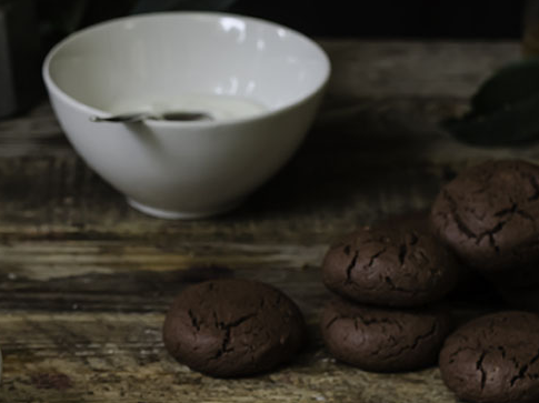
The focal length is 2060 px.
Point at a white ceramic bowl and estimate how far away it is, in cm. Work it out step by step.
Position in the image: (187, 79)
Endpoints: (52, 106), (319, 101)
Size in the image = √((319 - 52)² + (106 - 101)²) = 267 px
Real size ≈ 12.8 cm
Distance from the camera = focal length × real size / size in the image = 2060 × 12.8 / 267 = 98.8 cm
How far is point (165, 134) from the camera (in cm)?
91.6
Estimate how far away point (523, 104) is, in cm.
102.8
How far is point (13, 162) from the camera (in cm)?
103.0
